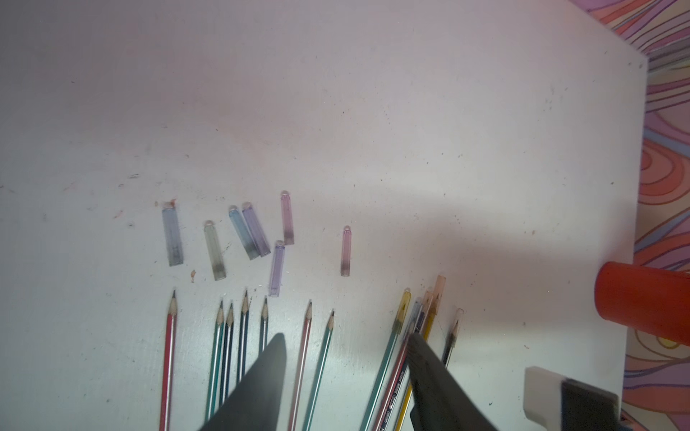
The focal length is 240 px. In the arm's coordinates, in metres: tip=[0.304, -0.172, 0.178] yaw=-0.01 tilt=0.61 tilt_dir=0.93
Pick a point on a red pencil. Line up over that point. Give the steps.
Red pencil: pixel (171, 327)
Spot straight below the gripper: (285, 266)
Gap right in the image ≈ -0.098 m
Gap up in the image ≈ -0.041 m
Image right, in the arm's axes = (cos(yaw), sin(yaw)) = (cos(-0.01), sin(-0.01)) = (1.000, -0.010)
Image up, in the arm's axes = (-sin(yaw), cos(yaw)) = (0.010, 1.000)
Move = gap right * image right + gap up * image up = -0.098 * (1.000, -0.010) + (-0.041) * (0.010, 1.000) = (-0.098, -0.040) m
Target = tip + move = (0.304, -0.172) + (-0.098, -0.040) = (0.206, -0.212) m
Distance to move = sqrt((-0.098)^2 + (-0.040)^2) = 0.106 m
Lined up before moving (within 0.02 m)? 0.106 >= 0.02, so no
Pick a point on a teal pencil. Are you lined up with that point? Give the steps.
Teal pencil: pixel (329, 327)
Spot straight below the gripper: (285, 266)
Gap right in the image ≈ 0.047 m
Gap up in the image ≈ -0.065 m
Image right, in the arm's axes = (cos(yaw), sin(yaw)) = (cos(-0.01), sin(-0.01)) = (1.000, -0.010)
Image up, in the arm's axes = (-sin(yaw), cos(yaw)) = (0.010, 1.000)
Move = gap right * image right + gap up * image up = 0.047 * (1.000, -0.010) + (-0.065) * (0.010, 1.000) = (0.046, -0.065) m
Target = tip + move = (0.304, -0.172) + (0.046, -0.065) = (0.350, -0.237) m
Distance to move = sqrt(0.046^2 + (-0.065)^2) = 0.080 m
Lined up (within 0.02 m)? 0.080 >= 0.02, so no
